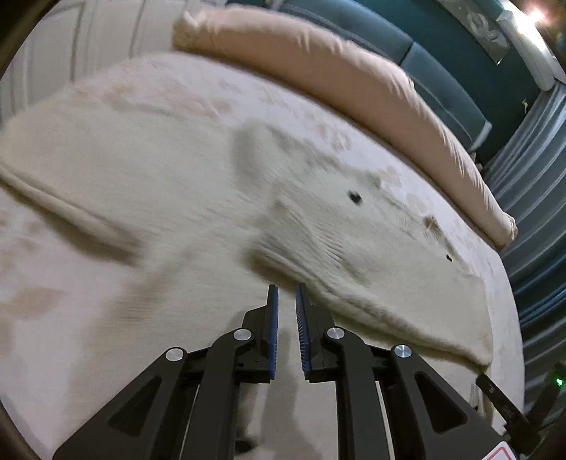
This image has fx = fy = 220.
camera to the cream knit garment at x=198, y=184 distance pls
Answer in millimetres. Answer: Looks like 173 mm.
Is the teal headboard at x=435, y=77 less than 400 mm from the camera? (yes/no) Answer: No.
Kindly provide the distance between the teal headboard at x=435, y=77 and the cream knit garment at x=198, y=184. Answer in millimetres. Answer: It comes to 1850 mm.
